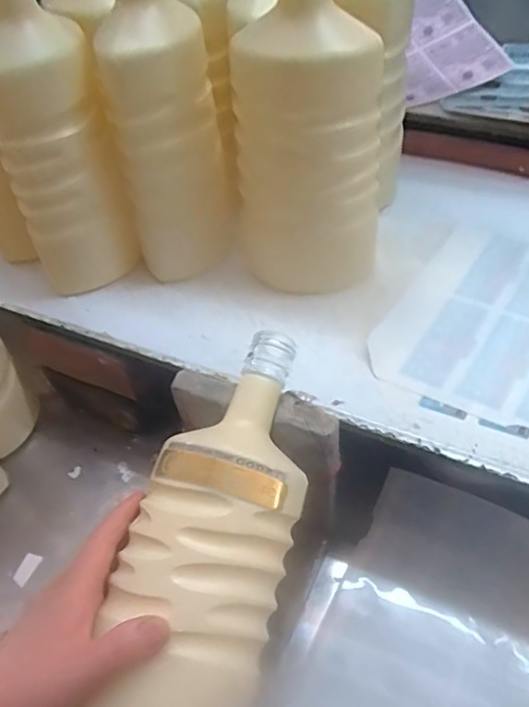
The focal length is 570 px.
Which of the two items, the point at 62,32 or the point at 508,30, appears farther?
the point at 508,30

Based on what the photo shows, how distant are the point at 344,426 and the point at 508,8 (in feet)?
2.08

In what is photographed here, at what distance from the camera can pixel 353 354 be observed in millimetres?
438

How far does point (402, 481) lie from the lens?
1.551 feet

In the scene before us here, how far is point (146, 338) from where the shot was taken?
1.546ft

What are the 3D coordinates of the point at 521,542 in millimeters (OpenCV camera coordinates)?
(202, 150, 426)

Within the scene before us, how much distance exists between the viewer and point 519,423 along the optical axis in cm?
38.0

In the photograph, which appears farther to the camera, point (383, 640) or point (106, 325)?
point (106, 325)

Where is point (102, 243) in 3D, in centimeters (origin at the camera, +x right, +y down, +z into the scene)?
(-13.6, -8.6, 50.8)

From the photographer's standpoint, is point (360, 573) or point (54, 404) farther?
point (54, 404)

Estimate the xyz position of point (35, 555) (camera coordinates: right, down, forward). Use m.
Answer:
(-0.192, 0.172, 0.460)

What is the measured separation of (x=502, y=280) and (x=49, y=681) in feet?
1.45

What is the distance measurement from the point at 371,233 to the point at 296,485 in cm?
22.3

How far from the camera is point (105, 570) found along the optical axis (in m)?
0.33

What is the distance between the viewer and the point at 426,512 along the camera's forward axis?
0.46 m

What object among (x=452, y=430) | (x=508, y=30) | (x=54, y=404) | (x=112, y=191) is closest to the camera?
(x=452, y=430)

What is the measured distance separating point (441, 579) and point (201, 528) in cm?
23.2

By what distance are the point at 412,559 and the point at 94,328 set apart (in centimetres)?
32.4

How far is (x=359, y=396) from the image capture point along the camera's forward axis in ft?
1.35

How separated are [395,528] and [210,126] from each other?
35.2 cm

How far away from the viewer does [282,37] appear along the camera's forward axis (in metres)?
0.39

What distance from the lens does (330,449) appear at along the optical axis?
0.36 meters

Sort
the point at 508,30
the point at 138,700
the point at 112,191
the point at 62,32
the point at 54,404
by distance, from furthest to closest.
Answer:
1. the point at 508,30
2. the point at 54,404
3. the point at 112,191
4. the point at 62,32
5. the point at 138,700
